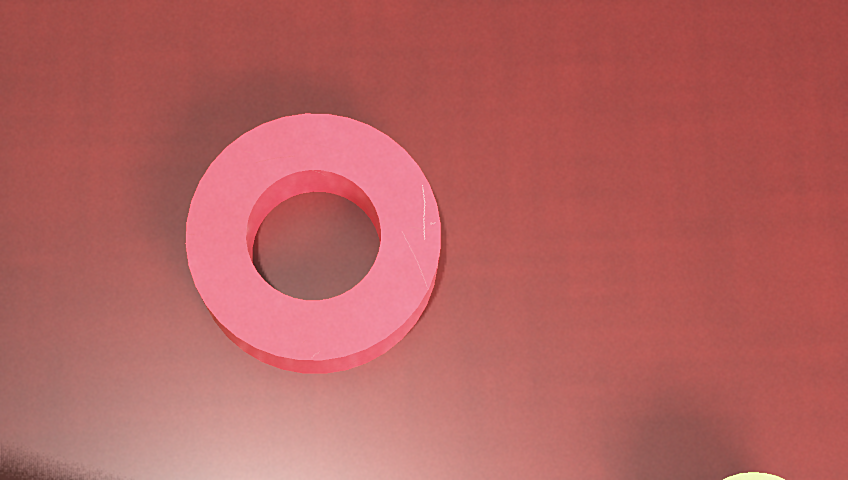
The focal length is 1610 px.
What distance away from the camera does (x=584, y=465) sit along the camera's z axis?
0.389m

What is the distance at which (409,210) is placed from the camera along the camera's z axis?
38.4 centimetres

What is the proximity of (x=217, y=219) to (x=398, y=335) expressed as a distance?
0.168ft

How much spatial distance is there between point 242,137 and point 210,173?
0.012 metres

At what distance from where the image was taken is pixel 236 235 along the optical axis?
0.381 meters

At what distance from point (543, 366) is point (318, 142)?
0.078 meters

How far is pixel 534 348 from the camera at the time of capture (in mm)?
396

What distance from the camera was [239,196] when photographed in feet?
1.257

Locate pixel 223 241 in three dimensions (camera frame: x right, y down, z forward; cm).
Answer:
(-4.7, 0.0, 38.0)

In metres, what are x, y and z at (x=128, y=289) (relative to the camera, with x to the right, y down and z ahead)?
(-0.073, 0.012, 0.396)

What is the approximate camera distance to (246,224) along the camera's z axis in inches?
15.02

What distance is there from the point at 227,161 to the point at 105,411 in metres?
0.067

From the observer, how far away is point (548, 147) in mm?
408

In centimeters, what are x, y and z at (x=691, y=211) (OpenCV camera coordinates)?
(6.7, -0.7, 40.5)

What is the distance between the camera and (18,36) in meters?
0.412

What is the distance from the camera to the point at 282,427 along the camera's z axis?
38.9 cm

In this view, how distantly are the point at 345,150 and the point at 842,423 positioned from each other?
0.138 metres

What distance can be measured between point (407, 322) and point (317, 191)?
4.5 cm
